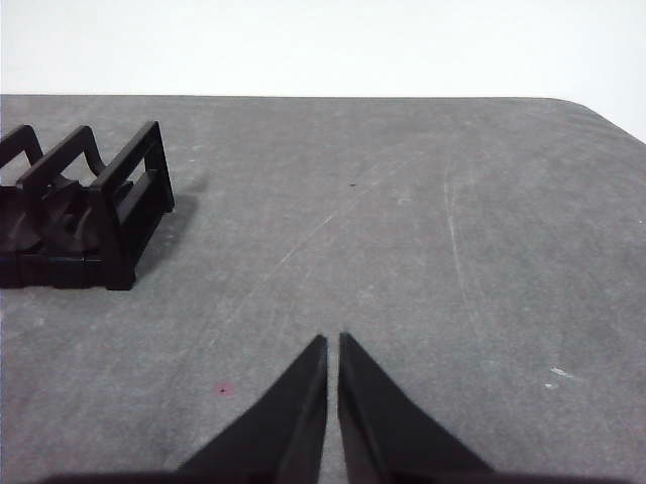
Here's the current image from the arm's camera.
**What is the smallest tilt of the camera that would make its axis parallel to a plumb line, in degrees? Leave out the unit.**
56

